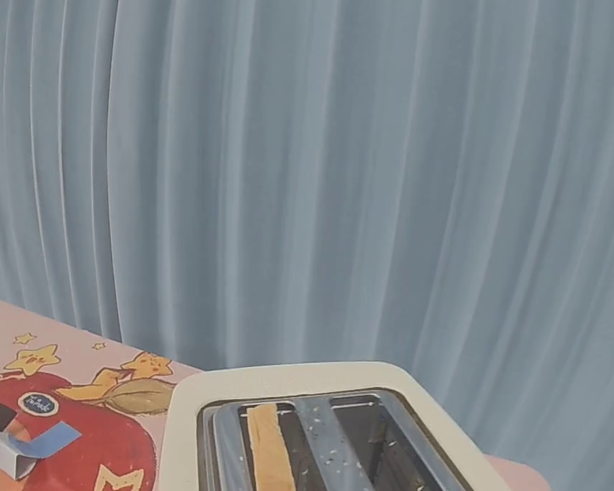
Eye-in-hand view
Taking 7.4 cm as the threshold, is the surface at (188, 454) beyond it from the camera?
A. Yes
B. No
A
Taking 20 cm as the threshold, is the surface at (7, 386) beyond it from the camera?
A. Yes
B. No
A
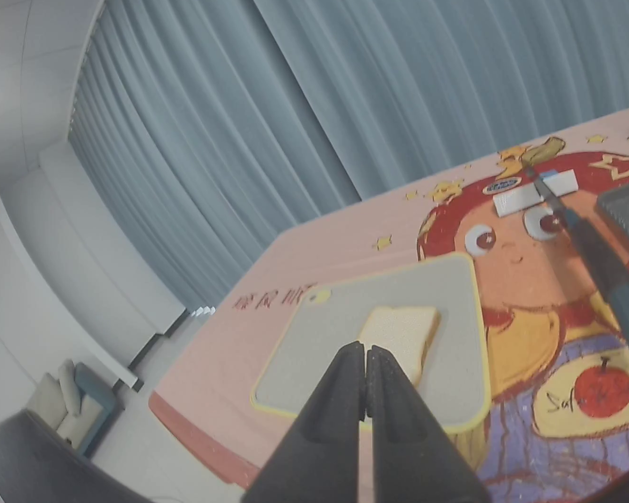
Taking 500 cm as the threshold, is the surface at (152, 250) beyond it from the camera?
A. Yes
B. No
B
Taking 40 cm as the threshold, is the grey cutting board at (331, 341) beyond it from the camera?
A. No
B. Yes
A
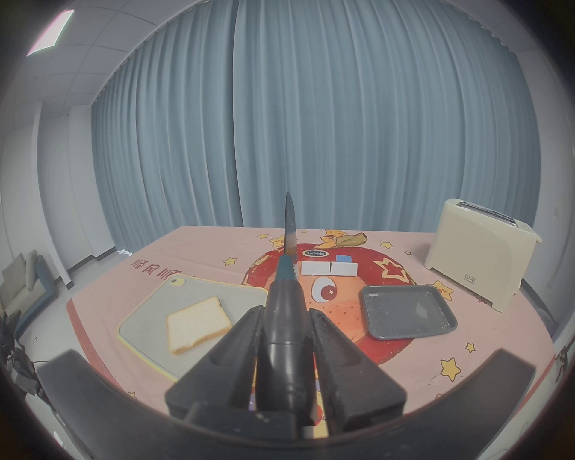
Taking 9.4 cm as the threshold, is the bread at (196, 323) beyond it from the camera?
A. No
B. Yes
B
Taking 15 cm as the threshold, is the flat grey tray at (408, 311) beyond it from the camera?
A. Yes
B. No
A
